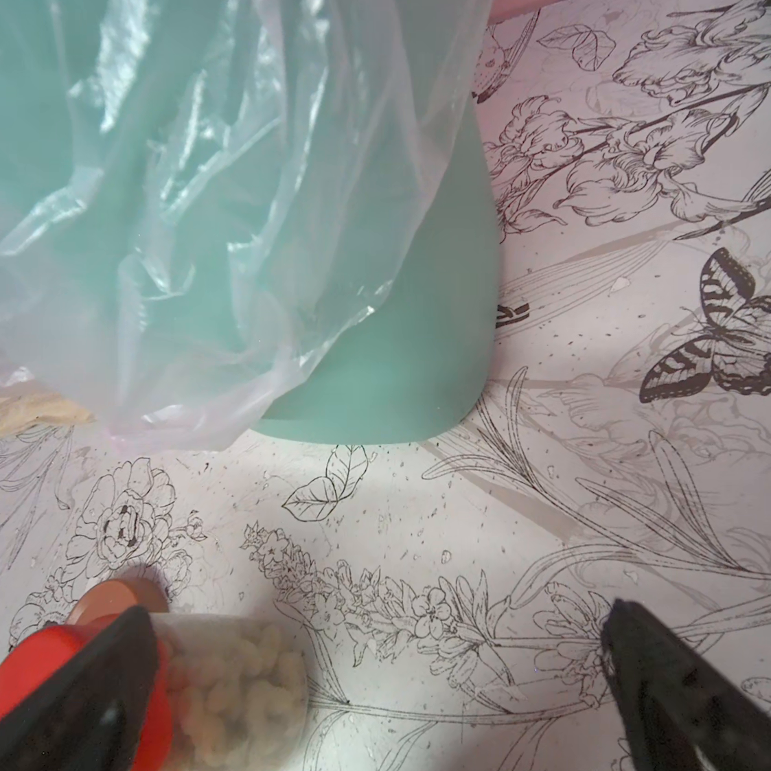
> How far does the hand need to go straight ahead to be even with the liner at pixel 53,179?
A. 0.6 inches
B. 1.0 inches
B.
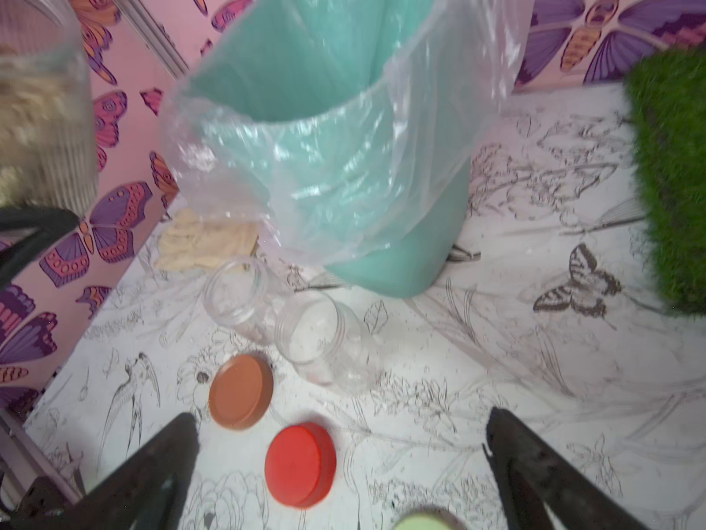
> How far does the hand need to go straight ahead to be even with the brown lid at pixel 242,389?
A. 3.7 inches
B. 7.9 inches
B.
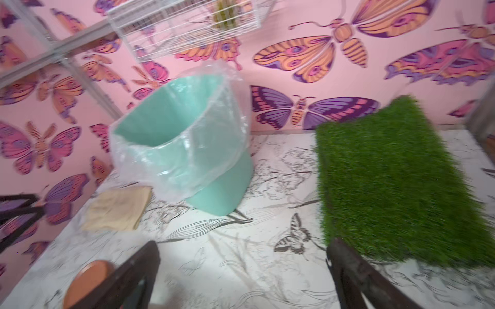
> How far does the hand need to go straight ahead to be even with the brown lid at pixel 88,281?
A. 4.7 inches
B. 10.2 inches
A.
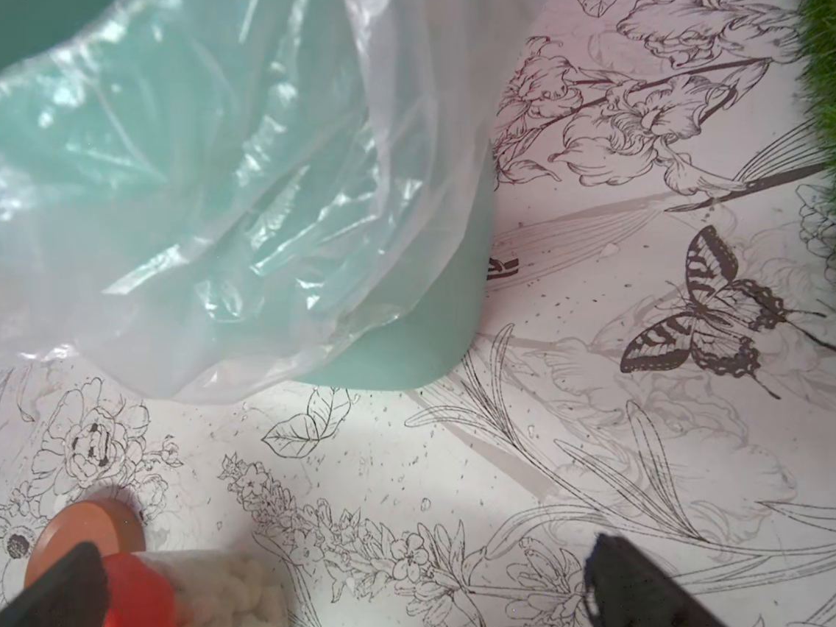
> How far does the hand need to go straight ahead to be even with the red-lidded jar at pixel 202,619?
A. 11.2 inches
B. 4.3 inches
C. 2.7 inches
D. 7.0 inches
C.
